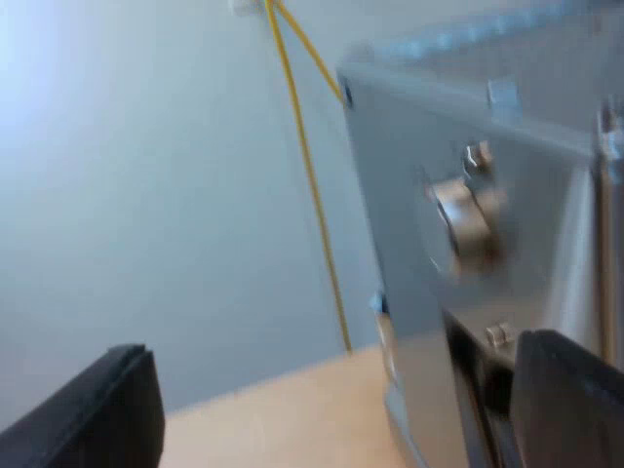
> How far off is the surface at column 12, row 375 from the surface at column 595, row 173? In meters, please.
around 1.073 meters
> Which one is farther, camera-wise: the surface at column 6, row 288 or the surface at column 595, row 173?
the surface at column 6, row 288
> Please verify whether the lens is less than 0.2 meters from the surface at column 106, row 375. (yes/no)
yes
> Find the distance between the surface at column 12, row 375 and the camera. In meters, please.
around 1.017 meters
